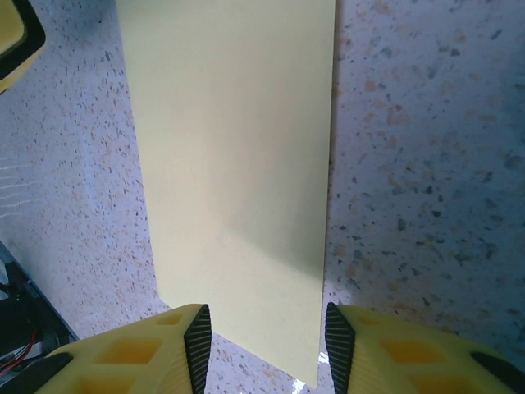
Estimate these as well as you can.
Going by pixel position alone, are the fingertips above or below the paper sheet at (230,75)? Below
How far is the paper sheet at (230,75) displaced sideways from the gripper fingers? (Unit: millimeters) Left: 13 mm
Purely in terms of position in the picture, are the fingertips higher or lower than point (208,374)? Higher
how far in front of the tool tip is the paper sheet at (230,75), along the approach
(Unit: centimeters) 4.6 cm
